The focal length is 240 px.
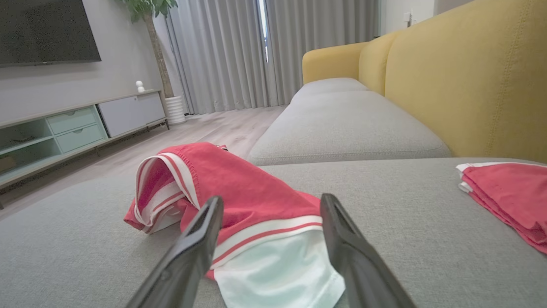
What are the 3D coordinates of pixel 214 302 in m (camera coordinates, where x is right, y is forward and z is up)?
(-0.054, 0.203, -0.134)

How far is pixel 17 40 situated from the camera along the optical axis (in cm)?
181.3

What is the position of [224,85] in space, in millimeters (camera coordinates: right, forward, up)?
(-769, 3937, 1061)

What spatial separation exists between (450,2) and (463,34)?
1021 mm

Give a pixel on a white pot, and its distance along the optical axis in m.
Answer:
[175, 109], 3.363 m

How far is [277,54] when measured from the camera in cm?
365.4

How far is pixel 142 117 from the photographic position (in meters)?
2.695

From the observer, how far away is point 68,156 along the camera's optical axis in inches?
73.28

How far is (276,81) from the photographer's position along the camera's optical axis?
3.770 m

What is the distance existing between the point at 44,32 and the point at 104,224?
8.555ft

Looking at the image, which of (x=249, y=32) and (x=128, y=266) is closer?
(x=128, y=266)

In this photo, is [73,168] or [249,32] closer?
[73,168]

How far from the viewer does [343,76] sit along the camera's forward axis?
2.735 meters

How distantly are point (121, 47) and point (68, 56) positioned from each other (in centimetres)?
80.7

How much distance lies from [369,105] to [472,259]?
902 millimetres

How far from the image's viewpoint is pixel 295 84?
3.729 metres

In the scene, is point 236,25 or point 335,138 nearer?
point 335,138

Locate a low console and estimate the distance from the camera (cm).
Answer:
[52, 129], 179.2 cm

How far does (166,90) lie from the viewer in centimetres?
338.5
